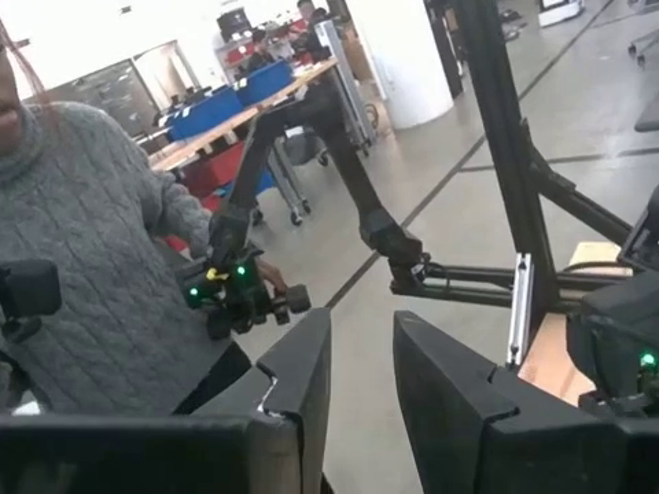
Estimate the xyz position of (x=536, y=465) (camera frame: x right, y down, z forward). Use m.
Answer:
(0.023, 0.024, 0.049)

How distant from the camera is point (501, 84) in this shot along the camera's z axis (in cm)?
51.6

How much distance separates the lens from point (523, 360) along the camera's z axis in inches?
23.89

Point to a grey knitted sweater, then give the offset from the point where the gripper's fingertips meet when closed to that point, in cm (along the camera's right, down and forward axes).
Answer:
(85, 275), offset (-31.2, 1.6, 43.6)

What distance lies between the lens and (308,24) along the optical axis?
4.431m

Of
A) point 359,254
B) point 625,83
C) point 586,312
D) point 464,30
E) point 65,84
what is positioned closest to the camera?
point 586,312

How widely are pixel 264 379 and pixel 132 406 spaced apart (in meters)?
0.623

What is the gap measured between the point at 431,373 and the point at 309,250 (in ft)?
10.111

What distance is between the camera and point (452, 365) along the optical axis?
0.246ft

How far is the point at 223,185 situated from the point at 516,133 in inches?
113.90

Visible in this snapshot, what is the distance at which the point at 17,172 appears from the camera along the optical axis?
0.506 m

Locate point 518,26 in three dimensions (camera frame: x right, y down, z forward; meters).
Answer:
(2.303, -2.691, 5.458)

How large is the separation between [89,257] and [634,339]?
0.564 meters

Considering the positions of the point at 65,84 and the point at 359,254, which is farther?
the point at 65,84

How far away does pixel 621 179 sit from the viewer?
240.9 centimetres

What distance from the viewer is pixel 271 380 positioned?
68mm

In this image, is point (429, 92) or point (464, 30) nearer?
point (464, 30)

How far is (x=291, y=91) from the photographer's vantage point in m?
3.484
